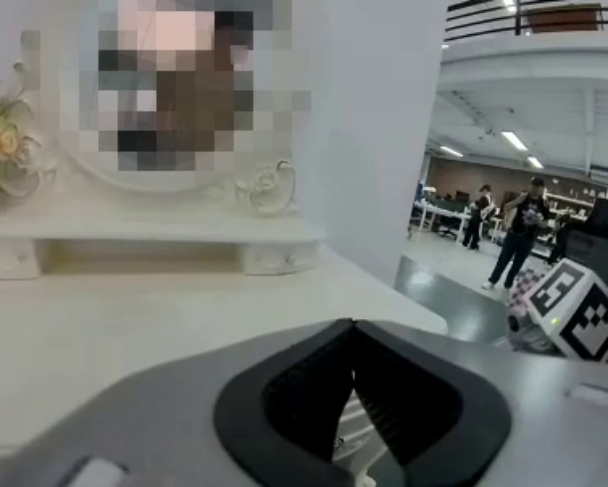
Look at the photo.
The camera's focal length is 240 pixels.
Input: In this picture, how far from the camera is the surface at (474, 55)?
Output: It's 196.5 centimetres away.
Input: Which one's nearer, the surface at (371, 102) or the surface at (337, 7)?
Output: Should be the surface at (337, 7).
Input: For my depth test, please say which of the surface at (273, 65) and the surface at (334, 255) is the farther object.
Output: I think the surface at (334, 255).
